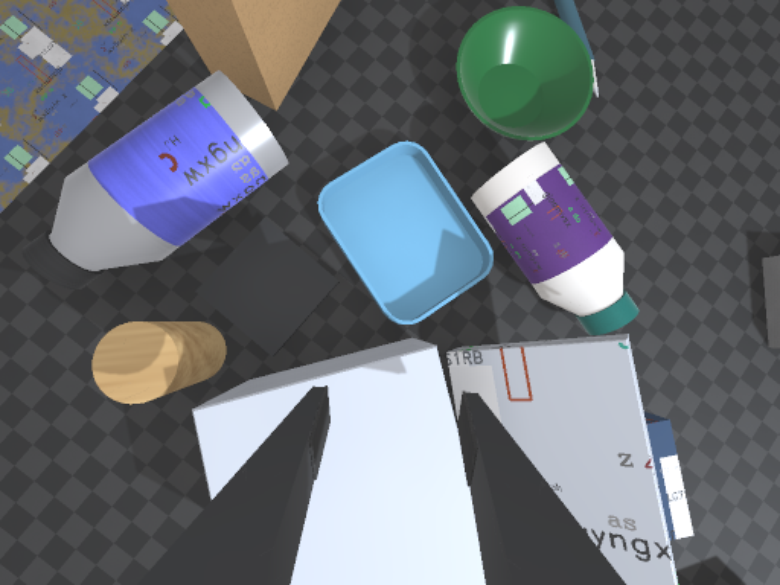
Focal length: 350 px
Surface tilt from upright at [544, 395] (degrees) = 49
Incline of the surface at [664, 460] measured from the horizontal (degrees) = 0
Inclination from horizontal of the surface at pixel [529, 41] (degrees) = 47
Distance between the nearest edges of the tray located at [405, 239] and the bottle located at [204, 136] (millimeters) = 24
